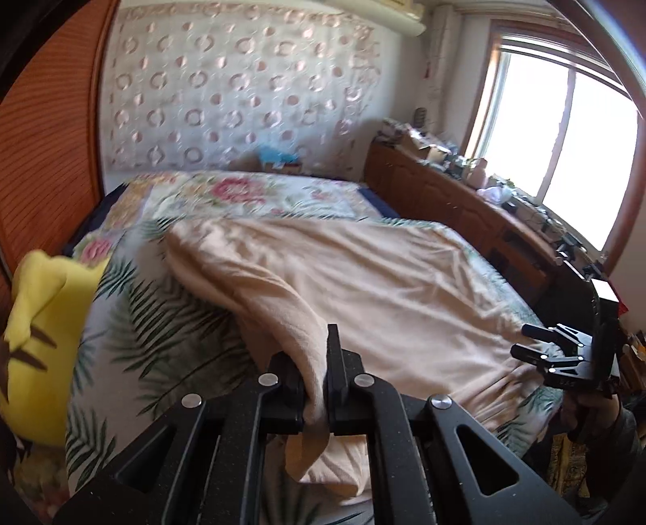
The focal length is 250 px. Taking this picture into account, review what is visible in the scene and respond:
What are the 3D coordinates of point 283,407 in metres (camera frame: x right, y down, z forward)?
(-0.010, 0.043, 0.070)

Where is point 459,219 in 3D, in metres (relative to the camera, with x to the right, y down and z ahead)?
(0.869, -0.311, 1.320)

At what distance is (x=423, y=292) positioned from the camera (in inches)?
11.78

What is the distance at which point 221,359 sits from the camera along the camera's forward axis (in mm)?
183

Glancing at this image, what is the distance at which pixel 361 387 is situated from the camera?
0.238ft

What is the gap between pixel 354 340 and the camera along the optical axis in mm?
220

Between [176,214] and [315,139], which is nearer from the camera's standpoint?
[176,214]

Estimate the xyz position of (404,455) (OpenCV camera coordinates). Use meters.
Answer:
(0.021, 0.043, 0.044)

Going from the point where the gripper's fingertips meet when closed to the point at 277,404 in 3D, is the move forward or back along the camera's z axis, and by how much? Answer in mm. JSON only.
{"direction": "back", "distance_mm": 60}

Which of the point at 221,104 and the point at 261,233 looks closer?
the point at 261,233

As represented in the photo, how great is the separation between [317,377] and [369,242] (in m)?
0.307

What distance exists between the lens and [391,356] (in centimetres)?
21.2

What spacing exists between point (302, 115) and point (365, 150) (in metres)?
0.673

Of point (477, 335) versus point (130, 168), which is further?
point (130, 168)

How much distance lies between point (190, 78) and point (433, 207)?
1947 millimetres

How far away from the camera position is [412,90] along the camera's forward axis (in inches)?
69.10

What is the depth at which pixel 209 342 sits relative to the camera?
19.3 cm

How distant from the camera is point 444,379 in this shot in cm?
19.5

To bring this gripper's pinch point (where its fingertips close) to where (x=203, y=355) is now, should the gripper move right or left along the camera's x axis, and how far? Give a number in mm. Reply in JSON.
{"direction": "left", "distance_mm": 92}

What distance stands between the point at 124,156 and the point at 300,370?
2159 millimetres

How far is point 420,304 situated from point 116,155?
2.193m

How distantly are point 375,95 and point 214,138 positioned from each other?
1.381m

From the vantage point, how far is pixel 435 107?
5.240 feet

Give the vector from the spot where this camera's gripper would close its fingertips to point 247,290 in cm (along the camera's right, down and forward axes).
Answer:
(-3.9, -2.4, 0.9)

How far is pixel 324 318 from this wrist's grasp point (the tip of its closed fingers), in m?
0.104

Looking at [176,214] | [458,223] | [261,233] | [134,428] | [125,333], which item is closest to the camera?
[134,428]

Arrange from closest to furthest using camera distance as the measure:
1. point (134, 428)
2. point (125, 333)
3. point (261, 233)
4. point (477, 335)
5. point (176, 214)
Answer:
1. point (134, 428)
2. point (125, 333)
3. point (477, 335)
4. point (261, 233)
5. point (176, 214)
